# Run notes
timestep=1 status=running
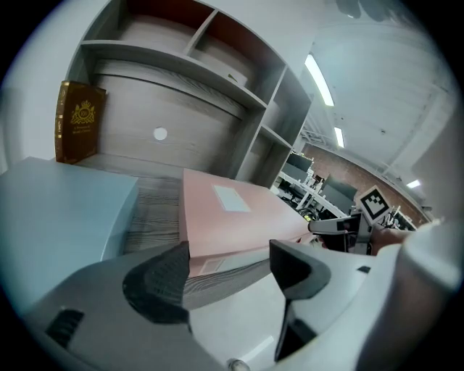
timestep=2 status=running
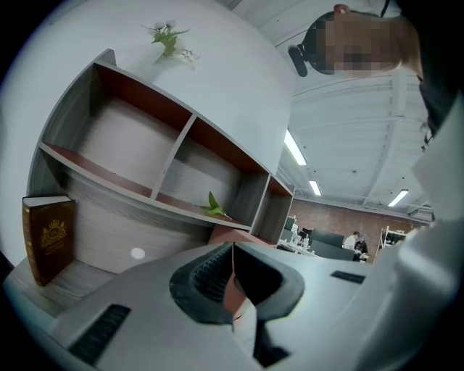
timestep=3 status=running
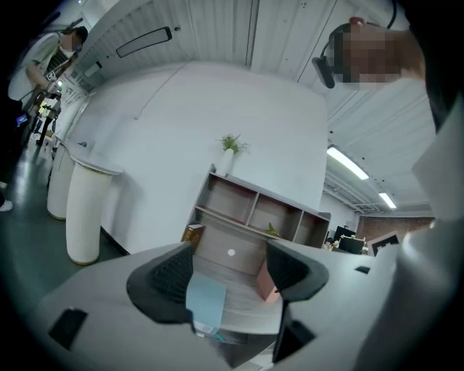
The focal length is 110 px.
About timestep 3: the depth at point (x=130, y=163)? Approximately 787 mm
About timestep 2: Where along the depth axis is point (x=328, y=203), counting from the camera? Approximately 3551 mm
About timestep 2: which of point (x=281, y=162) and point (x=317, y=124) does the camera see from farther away Point (x=281, y=162)
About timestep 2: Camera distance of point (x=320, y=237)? Approximately 1562 mm
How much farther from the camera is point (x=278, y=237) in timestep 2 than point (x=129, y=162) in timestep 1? 199 mm
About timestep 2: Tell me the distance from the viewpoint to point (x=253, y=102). Approximately 494 mm
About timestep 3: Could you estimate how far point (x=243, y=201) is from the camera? Approximately 730 mm
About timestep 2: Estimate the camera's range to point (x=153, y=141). Approximately 274 mm
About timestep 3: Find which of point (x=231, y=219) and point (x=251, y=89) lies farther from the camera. Point (x=251, y=89)
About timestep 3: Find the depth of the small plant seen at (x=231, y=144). Approximately 700 mm
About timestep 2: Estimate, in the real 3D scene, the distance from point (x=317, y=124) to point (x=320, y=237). Approximately 2034 mm
